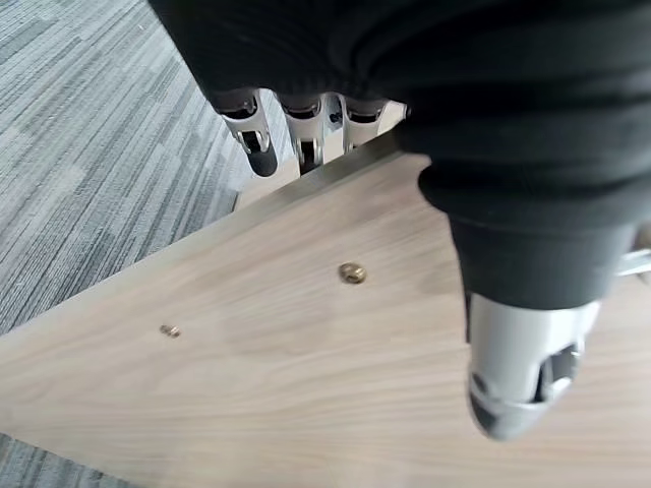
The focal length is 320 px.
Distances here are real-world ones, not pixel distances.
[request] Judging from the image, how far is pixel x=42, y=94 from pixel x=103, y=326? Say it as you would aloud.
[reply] eighty-one centimetres
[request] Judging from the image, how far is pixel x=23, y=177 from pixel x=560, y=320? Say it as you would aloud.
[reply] eighty-six centimetres
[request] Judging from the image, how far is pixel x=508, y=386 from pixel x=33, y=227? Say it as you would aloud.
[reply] eighty centimetres
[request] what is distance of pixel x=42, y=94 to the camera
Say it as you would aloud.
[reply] sixty-eight centimetres
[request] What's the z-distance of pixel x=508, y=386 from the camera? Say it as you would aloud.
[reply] seven centimetres
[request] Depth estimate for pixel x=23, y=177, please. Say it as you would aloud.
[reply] sixty-one centimetres
